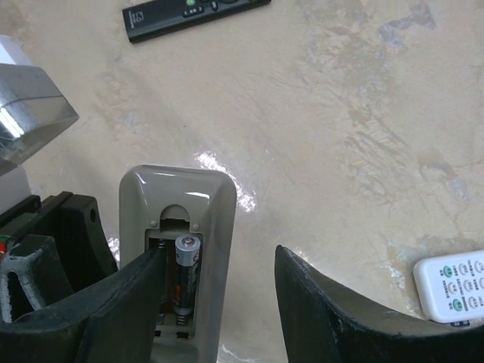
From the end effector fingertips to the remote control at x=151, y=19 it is 296mm.
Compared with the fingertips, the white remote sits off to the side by 179mm right.
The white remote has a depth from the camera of 257mm.
